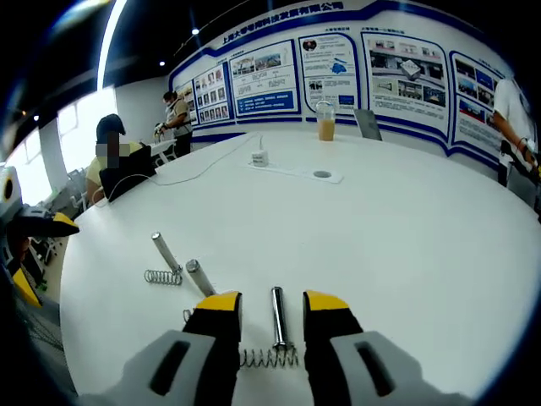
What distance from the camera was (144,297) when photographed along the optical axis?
0.147m

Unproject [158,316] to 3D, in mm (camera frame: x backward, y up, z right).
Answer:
(-129, -111, -119)

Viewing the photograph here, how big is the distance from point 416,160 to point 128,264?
2.717 ft

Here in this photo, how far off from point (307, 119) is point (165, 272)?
7.451 ft

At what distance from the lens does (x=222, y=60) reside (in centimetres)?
211.2

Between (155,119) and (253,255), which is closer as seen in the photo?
(253,255)

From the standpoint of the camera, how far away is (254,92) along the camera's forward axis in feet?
7.208

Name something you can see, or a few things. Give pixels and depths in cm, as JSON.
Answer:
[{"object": "upright pin", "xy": [277, 326], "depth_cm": 11.8}, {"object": "bench", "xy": [389, 254], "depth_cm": 17.5}]

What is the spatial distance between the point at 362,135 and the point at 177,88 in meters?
4.435

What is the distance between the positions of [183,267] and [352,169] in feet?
1.332

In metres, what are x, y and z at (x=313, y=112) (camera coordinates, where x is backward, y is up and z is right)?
(-1.918, 1.191, 0.485)

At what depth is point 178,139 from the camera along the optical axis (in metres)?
2.019

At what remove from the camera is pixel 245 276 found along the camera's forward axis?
0.177 m

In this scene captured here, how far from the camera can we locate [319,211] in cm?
26.5

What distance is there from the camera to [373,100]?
1.409 metres

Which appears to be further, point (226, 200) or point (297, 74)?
point (297, 74)

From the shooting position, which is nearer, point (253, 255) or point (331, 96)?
point (253, 255)

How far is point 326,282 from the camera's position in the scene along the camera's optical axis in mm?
159
